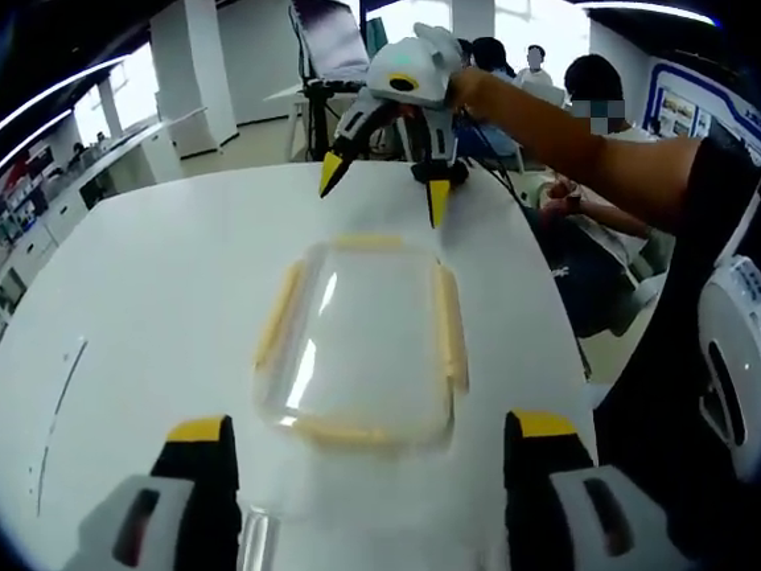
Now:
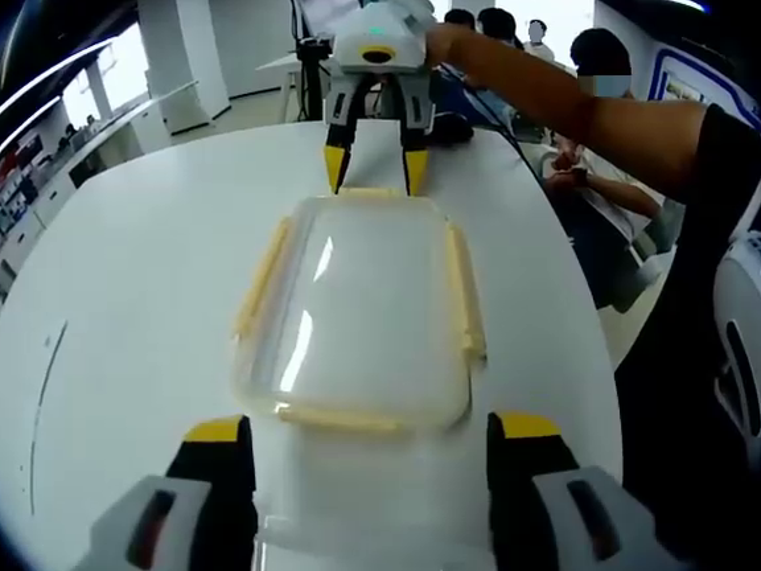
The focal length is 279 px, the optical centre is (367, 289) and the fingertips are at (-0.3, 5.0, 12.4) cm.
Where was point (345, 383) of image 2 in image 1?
[345, 402]
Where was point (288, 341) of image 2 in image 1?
[298, 367]
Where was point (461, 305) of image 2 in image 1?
[446, 339]
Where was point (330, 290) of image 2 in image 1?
[335, 324]
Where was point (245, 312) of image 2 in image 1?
[262, 345]
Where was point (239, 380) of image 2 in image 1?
[259, 401]
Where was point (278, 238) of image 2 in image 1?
[291, 280]
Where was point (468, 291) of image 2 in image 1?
[452, 326]
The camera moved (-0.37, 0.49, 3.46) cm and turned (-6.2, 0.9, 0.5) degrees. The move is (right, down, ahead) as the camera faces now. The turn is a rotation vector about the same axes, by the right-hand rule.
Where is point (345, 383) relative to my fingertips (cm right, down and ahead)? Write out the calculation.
Match in image 1: (345, 402)
Lens distortion: too large to triangulate
Depth ≈ 15.9 cm
Right of the camera ≈ -1.3 cm
Down from the camera ≈ 5.6 cm
From the fingertips = (right, down, depth) - fingertips = (-1.3, 5.6, 15.9) - (-0.3, 5.0, 12.4) = (-1.0, 0.6, 3.5) cm
Between the fingers? no
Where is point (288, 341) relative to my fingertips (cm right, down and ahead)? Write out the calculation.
Match in image 1: (298, 367)
Lens distortion: small
Corrected for the turn = (298, 367) rotated by (6.2, -0.9, -0.5) degrees = (296, 336)
Shift in x = 296 - 288 = 8 px, too small to triangulate
Depth ≈ 17.7 cm
Right of the camera ≈ -5.2 cm
Down from the camera ≈ 3.4 cm
From the fingertips = (right, down, depth) - fingertips = (-5.2, 3.4, 17.7) - (-0.3, 5.0, 12.4) = (-4.9, -1.6, 5.3) cm
Between the fingers? no
